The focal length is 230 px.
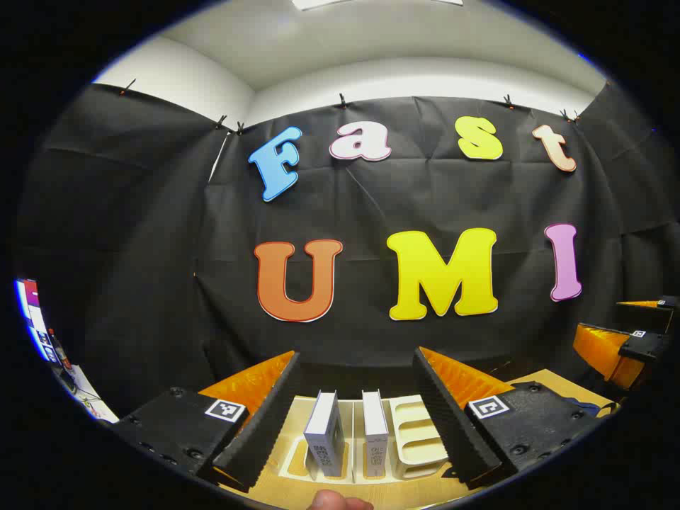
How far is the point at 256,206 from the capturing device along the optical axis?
70.0 centimetres

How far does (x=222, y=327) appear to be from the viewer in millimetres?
668

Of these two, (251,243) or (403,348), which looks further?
(251,243)

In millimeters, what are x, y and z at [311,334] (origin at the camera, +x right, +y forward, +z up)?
(-87, 620, -264)

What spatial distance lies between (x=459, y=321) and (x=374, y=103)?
0.93m

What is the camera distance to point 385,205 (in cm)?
61.2

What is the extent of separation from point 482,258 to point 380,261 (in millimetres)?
287

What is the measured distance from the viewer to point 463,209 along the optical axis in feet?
1.81

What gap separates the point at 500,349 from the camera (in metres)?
0.49

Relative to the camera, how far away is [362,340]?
1.923ft

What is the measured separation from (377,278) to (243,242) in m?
0.44

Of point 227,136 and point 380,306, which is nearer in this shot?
point 380,306

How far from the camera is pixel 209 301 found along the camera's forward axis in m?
0.68

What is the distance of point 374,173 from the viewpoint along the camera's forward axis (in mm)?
633

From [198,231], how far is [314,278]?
477 mm

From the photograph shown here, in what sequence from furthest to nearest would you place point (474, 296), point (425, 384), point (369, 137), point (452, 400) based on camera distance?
1. point (369, 137)
2. point (474, 296)
3. point (425, 384)
4. point (452, 400)

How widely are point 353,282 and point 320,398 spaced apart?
0.36 metres

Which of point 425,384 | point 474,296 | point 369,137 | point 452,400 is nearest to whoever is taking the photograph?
point 452,400

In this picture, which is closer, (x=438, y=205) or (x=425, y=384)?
(x=425, y=384)

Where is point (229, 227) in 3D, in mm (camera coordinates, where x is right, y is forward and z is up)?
(-375, 696, 105)

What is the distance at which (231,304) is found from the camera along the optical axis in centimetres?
67.0

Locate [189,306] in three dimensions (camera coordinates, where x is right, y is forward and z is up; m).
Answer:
(-0.525, 0.634, -0.196)

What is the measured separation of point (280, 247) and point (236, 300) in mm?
252
